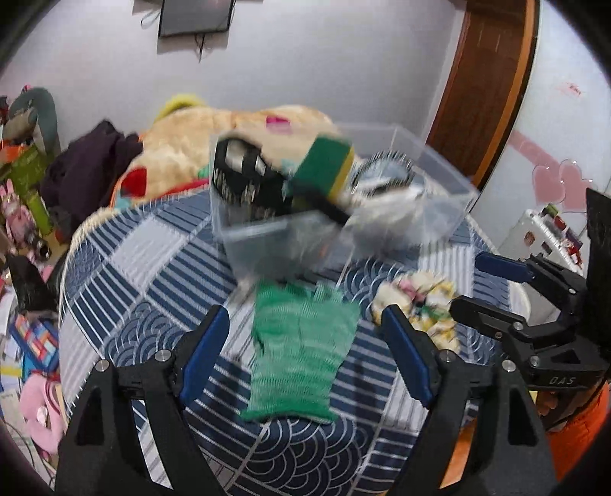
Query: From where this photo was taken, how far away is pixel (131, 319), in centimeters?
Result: 15.2 centimeters or so.
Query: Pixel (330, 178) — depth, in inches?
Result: Depth: 7.1 inches.
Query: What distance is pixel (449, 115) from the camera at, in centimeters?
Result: Maybe 160.8 centimeters.
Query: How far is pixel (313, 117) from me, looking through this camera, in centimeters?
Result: Looks like 75.0 centimeters.
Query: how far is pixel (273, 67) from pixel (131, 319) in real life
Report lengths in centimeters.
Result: I'd say 151.8 centimeters.
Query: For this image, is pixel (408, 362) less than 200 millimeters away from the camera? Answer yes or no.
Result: yes
